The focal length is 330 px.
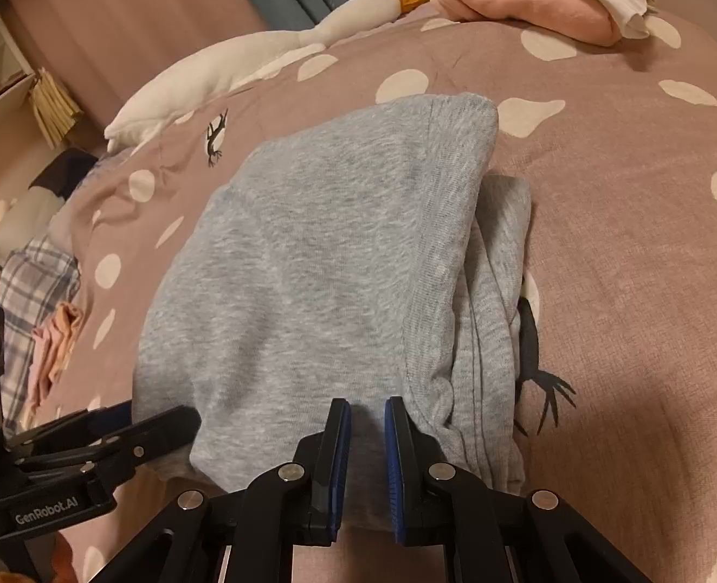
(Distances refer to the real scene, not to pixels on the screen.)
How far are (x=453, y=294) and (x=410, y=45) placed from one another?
1.338 ft

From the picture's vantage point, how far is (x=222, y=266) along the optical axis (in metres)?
0.162

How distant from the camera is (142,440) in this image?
0.383 feet

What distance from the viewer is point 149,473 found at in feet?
0.530

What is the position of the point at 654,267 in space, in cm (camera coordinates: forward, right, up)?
(10.3, 12.9, 1.5)

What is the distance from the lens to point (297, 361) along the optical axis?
0.130m

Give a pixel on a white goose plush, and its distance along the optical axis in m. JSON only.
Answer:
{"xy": [245, 61], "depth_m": 0.571}

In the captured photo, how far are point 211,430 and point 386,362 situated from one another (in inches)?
3.27

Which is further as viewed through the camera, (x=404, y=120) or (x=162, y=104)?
(x=162, y=104)

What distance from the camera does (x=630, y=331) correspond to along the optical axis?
96 millimetres

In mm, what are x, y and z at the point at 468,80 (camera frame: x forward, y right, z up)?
(289, 112, 227)

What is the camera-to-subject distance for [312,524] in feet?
0.199

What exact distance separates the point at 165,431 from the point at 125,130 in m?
0.772

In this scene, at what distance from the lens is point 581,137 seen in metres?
0.172

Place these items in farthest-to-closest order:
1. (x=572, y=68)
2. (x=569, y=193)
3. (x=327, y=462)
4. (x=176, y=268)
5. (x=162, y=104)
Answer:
1. (x=162, y=104)
2. (x=572, y=68)
3. (x=176, y=268)
4. (x=569, y=193)
5. (x=327, y=462)

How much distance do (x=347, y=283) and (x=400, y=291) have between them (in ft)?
0.083

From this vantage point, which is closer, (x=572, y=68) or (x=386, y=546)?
(x=386, y=546)

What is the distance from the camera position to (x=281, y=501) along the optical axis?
62 mm
